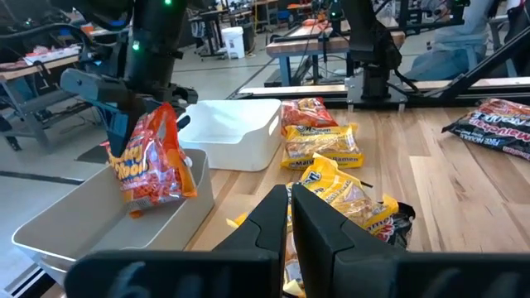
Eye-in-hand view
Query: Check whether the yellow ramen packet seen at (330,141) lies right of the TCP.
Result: Yes
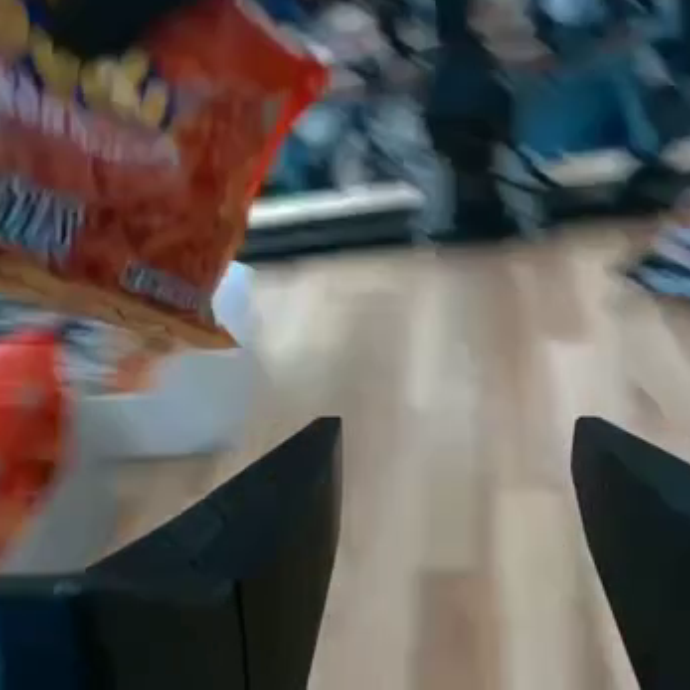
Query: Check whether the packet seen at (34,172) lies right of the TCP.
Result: No
